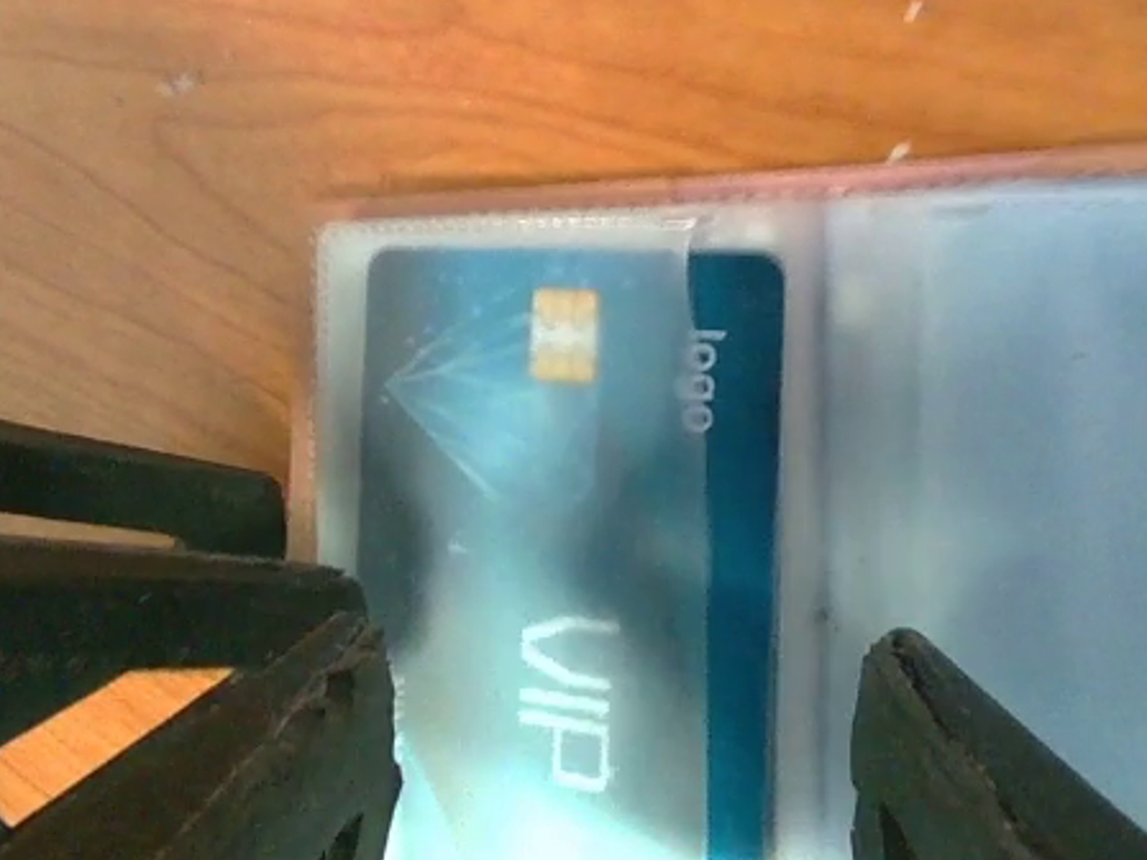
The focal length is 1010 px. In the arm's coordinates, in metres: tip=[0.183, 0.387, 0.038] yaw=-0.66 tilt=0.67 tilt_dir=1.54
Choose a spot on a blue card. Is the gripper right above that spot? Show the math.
Blue card: pixel (572, 438)
Where the gripper would land: (709, 620)
Offset right in the picture ≈ -0.017 m
Offset up in the picture ≈ 0.020 m
Picture right, in the arm's axes = (cos(yaw), sin(yaw)) = (cos(-0.66), sin(-0.66)) = (0.790, -0.613)
Picture up, in the arm's axes = (-sin(yaw), cos(yaw)) = (0.613, 0.790)
Move = offset right × picture right + offset up × picture up = -0.017 × (0.790, -0.613) + 0.020 × (0.613, 0.790) = (-0.001, 0.026) m
Target = tip + move = (0.183, 0.387) + (-0.001, 0.026) = (0.182, 0.413) m
Distance to move = √((-0.001)² + 0.026²) = 0.026 m
Lined up (within 0.02 m)? 0.026 ≥ 0.02, so no
